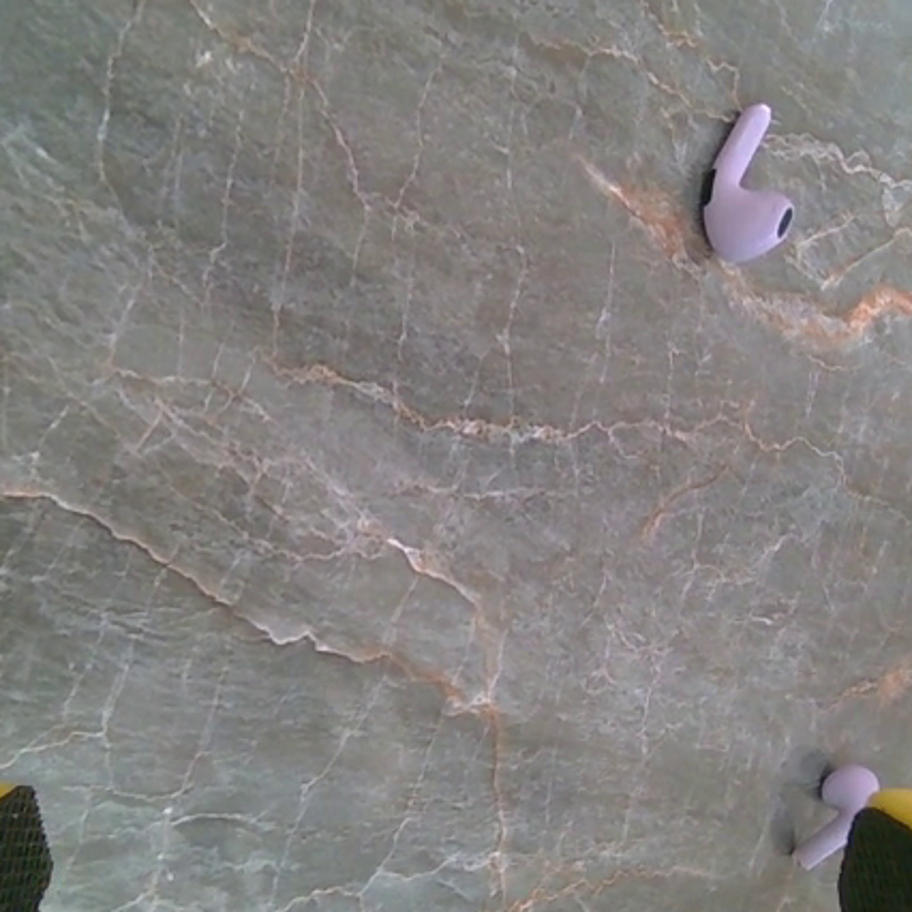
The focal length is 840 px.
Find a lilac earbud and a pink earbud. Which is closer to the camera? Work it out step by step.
Lilac earbud: pixel (746, 219), depth ≈ 16.6 cm
Pink earbud: pixel (850, 786), depth ≈ 23.3 cm
Compare the depths: 16.6 < 23.3
Closer: lilac earbud
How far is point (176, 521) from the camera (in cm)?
12.7
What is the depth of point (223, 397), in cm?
12.7
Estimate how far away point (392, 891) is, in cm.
16.2
